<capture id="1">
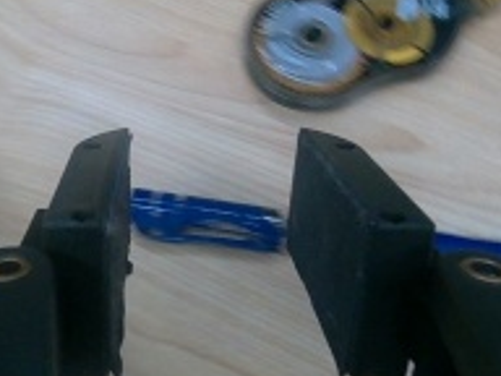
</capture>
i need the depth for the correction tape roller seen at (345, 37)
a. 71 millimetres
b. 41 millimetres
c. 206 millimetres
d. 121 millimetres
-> c.
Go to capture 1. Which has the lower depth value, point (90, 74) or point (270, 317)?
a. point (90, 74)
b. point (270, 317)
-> b.
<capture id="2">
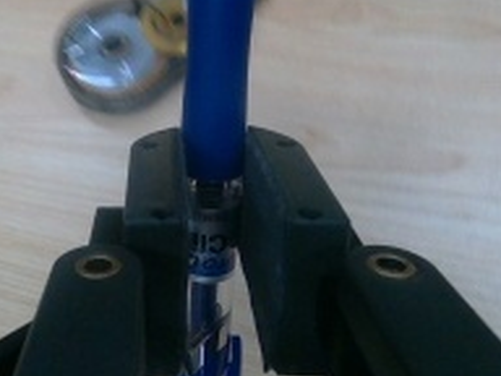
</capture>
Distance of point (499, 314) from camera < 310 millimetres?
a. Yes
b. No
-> a.
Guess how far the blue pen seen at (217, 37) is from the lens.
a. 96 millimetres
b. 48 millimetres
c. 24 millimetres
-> a.
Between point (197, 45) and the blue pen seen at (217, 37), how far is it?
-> 5 millimetres
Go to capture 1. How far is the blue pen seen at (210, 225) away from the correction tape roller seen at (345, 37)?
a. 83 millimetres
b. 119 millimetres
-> a.
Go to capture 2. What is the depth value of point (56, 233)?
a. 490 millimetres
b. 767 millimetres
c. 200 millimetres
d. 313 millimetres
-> c.
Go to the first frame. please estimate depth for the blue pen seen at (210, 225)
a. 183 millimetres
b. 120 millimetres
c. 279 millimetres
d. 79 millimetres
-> a.
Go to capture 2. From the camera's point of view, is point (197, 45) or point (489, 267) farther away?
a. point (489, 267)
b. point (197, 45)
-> a.
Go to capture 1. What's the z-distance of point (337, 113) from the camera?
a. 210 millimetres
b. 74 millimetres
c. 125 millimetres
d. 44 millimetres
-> a.
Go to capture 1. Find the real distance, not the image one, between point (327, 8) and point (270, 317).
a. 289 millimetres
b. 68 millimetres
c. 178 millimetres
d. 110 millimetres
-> d.
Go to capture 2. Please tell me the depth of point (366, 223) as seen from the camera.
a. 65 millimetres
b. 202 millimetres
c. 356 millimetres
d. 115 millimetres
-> b.
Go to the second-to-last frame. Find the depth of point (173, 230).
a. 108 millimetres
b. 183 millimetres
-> b.
